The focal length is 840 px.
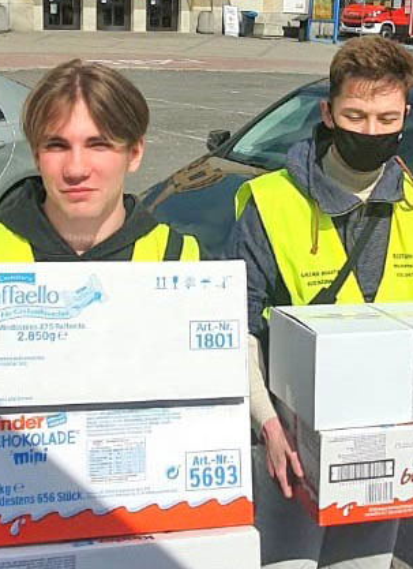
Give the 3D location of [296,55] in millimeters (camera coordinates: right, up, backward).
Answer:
(2757, 7025, -25308)

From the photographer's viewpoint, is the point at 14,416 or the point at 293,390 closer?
the point at 14,416

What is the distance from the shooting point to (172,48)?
2568 centimetres

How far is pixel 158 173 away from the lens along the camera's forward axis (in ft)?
28.9

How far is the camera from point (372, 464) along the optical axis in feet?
6.04

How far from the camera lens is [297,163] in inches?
85.2

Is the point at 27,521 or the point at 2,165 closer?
the point at 27,521

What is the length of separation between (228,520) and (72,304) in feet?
1.58

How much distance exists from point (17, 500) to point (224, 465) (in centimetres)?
37

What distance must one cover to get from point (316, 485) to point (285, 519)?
30 centimetres

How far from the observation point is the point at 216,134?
5974mm

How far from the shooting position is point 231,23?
30320 mm

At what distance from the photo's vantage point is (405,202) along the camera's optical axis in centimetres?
214

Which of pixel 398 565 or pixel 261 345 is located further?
pixel 398 565

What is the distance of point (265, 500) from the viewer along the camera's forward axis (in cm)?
211

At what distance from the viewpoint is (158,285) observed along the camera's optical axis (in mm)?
1528

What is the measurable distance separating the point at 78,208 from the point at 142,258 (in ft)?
0.53

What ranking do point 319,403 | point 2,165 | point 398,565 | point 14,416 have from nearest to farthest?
point 14,416 → point 319,403 → point 398,565 → point 2,165

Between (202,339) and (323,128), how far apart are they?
880 millimetres

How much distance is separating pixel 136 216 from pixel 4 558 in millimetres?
692

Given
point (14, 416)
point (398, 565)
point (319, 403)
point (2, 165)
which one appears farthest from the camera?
point (2, 165)

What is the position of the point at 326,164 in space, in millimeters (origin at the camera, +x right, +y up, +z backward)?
(311, 313, -2167)

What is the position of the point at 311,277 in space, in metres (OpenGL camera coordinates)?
(0.26, 0.02, -2.11)
